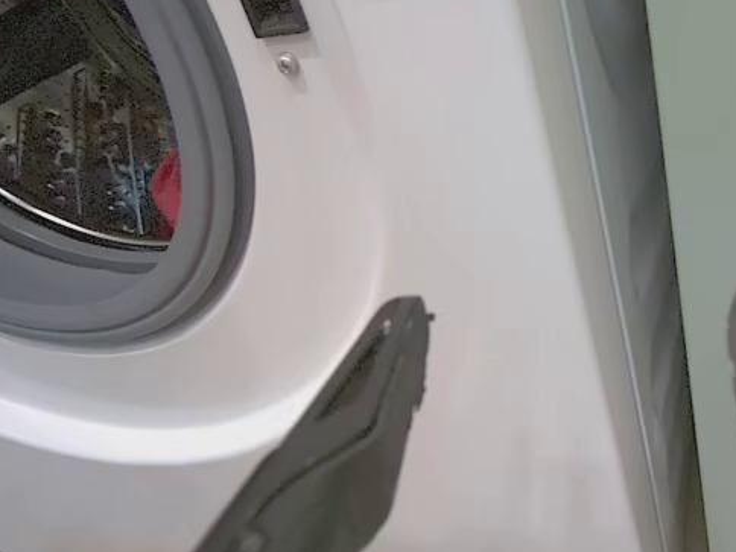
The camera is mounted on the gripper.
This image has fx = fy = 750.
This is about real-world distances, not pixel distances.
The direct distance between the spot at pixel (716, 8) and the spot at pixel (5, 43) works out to sixty-one centimetres.
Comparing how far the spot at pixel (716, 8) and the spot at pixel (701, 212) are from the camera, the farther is the spot at pixel (701, 212).
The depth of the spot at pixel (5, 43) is sixty-six centimetres.
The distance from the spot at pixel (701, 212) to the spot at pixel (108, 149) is fifty-eight centimetres.
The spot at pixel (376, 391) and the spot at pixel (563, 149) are twenty centimetres apart.
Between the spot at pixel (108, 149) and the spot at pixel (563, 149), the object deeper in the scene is the spot at pixel (108, 149).
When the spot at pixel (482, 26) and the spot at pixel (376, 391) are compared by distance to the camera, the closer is the spot at pixel (376, 391).
